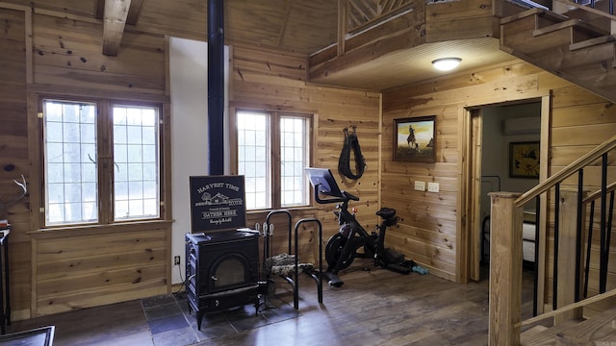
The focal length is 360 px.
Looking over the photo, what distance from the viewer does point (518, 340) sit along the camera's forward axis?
2223mm

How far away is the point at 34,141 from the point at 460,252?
471 cm

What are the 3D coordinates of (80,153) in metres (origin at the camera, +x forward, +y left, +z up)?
(3.63, 2.31, 0.20)

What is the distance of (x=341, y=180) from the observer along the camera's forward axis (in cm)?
514

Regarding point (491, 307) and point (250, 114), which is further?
point (250, 114)

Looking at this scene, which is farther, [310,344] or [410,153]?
[410,153]

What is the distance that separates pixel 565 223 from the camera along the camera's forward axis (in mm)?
2717

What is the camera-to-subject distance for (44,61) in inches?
135

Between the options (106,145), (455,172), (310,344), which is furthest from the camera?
(455,172)

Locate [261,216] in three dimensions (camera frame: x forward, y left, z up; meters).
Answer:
(4.52, 0.59, -0.55)

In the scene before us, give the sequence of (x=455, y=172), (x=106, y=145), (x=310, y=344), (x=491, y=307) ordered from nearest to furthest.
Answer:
(x=491, y=307) < (x=310, y=344) < (x=106, y=145) < (x=455, y=172)

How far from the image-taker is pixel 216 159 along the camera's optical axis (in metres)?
3.68

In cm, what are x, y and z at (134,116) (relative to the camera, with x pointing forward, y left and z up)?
(387, 188, 61)

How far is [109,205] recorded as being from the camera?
3.71 meters

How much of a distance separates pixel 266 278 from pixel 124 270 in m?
1.50

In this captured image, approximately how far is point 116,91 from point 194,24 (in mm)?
1149

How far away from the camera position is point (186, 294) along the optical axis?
3918 millimetres

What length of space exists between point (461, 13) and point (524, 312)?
2.85 meters

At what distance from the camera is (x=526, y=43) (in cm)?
276

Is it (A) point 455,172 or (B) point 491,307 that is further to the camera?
(A) point 455,172

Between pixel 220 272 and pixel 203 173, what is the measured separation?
1.32m

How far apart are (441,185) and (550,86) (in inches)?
63.8

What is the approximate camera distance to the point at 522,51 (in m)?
2.79
